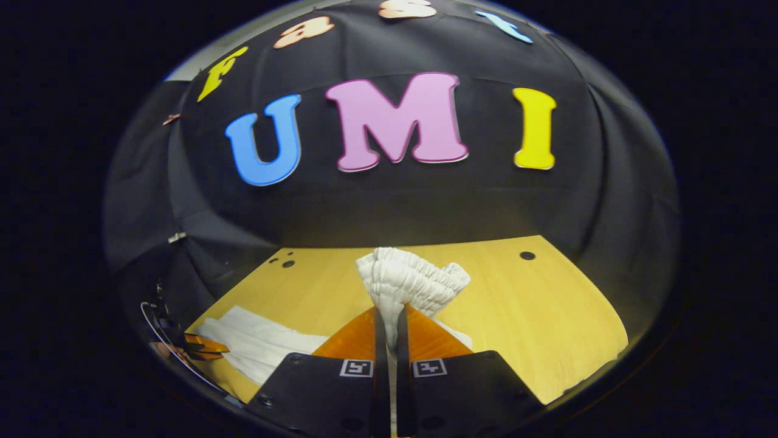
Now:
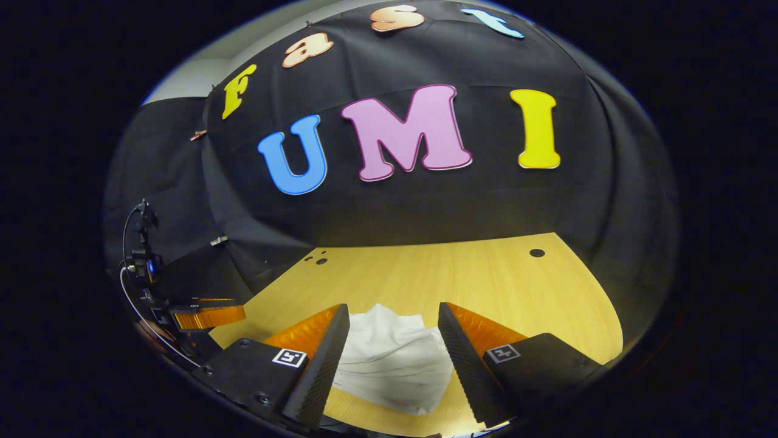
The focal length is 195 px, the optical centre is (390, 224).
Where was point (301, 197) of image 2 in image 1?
[267, 189]
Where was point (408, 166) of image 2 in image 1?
[396, 157]
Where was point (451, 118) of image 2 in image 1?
[449, 108]
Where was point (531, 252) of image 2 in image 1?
[521, 255]
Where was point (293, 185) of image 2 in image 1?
[260, 175]
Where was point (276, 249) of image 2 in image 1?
[237, 248]
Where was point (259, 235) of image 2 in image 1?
[221, 232]
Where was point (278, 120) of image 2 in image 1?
[253, 101]
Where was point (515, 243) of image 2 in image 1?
[503, 246]
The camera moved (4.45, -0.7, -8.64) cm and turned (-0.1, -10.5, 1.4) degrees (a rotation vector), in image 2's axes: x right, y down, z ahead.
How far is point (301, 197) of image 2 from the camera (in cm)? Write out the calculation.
Same point in image 1: (267, 189)
Lens distortion: too large to triangulate
Depth by eye ~ 73.4 cm
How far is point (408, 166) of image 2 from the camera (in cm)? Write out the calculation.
Same point in image 1: (396, 157)
Lens distortion: too large to triangulate
Depth by eye ~ 57.8 cm
